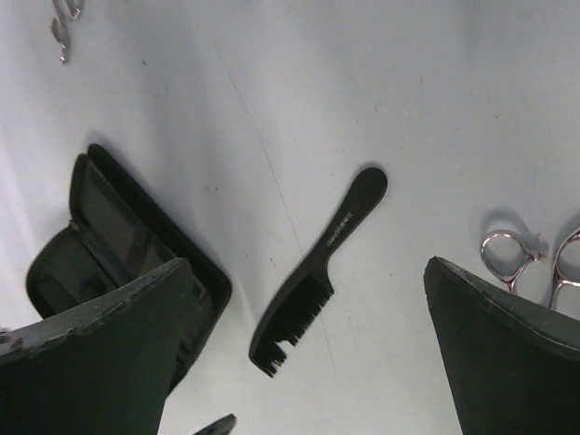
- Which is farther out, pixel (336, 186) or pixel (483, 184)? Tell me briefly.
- Seen from the camera, of pixel (336, 186) and pixel (483, 184) the further one is pixel (336, 186).
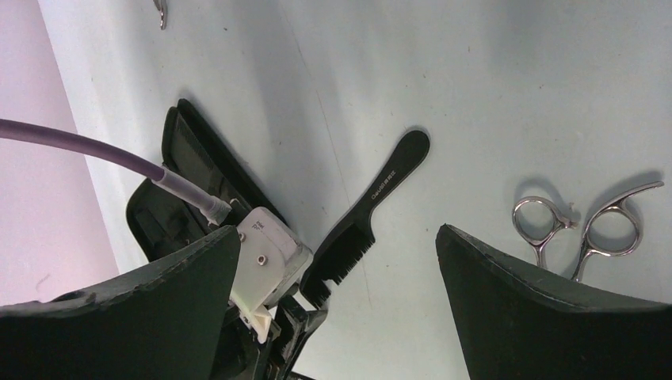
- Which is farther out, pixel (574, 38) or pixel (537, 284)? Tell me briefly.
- Seen from the camera, of pixel (574, 38) and pixel (537, 284) the further one is pixel (574, 38).
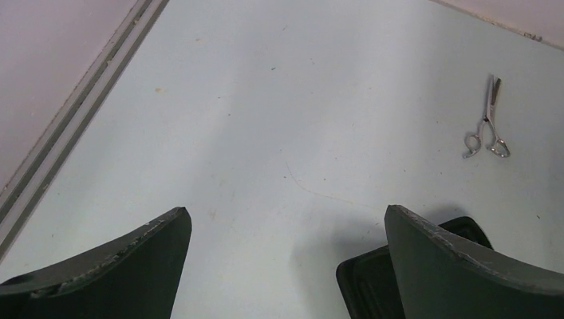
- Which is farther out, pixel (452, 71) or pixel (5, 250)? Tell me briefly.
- Seen from the camera, of pixel (452, 71) and pixel (5, 250) the further one is pixel (452, 71).
